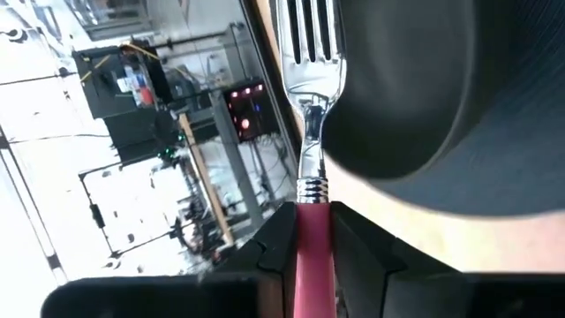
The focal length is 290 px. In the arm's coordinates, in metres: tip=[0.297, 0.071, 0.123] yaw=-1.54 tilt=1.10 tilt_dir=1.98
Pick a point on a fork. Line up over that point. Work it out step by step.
Fork: at (309, 18)
Spot straight below the gripper: (516, 120)
Gap right in the picture ~ -0.040 m
Gap up in the picture ~ 0.058 m
Picture right, in the arm's axes = (cos(yaw), sin(yaw)) = (cos(-1.54), sin(-1.54)) = (0.031, -1.000)
Picture up, in the arm's axes = (-sin(yaw), cos(yaw)) = (1.000, 0.031)
Move = gap right * picture right + gap up * picture up = -0.040 * (0.031, -1.000) + 0.058 * (1.000, 0.031) = (0.057, 0.042) m
New position = tip + move = (0.297, 0.071) + (0.057, 0.042) = (0.354, 0.113) m
Length of the move = sqrt(0.057**2 + 0.042**2) = 0.071 m
Already lined up (within 0.02 m)? 0.071 >= 0.02, so no
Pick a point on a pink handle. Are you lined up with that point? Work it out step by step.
Pink handle: at (314, 290)
Spot straight below the gripper: (516, 120)
Gap right in the picture ~ 0.024 m (measured in the arm's xy plane; from this camera angle, the point appears left of the landing spot)
Gap up in the picture ~ -0.006 m
Picture right, in the arm's axes = (cos(yaw), sin(yaw)) = (cos(-1.54), sin(-1.54)) = (0.031, -1.000)
Picture up, in the arm's axes = (-sin(yaw), cos(yaw)) = (1.000, 0.031)
Move = gap right * picture right + gap up * picture up = 0.024 * (0.031, -1.000) + (-0.006) * (1.000, 0.031) = (-0.005, -0.024) m
New position = tip + move = (0.297, 0.071) + (-0.005, -0.024) = (0.292, 0.047) m
Length of the move = sqrt((-0.005)**2 + (-0.024)**2) = 0.025 m
Lined up (within 0.02 m)? 0.025 >= 0.02, so no
